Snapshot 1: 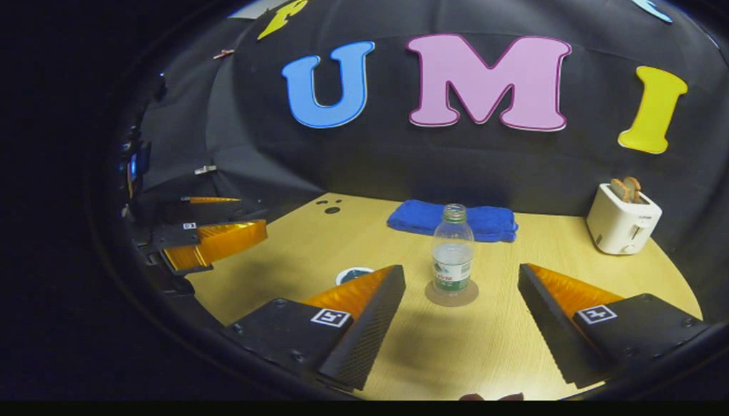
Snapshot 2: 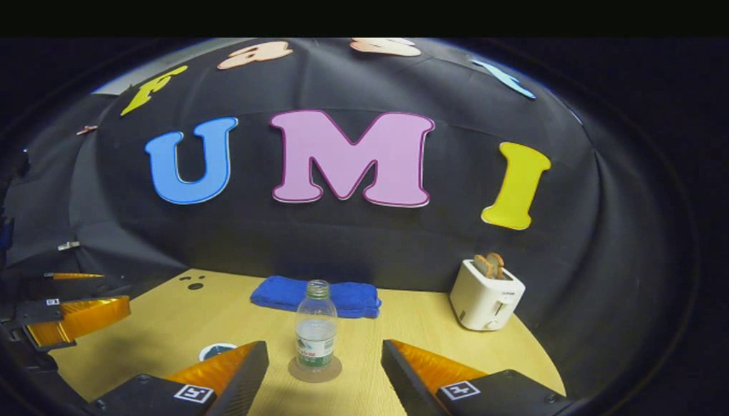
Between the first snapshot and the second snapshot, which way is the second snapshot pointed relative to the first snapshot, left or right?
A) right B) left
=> A
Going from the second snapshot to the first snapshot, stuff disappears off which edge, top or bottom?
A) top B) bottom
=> A
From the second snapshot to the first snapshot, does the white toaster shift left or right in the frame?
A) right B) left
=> A
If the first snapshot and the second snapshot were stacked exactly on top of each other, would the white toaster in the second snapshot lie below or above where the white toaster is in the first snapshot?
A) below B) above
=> A
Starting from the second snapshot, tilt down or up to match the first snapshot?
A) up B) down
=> B
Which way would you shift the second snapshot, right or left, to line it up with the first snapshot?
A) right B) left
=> A
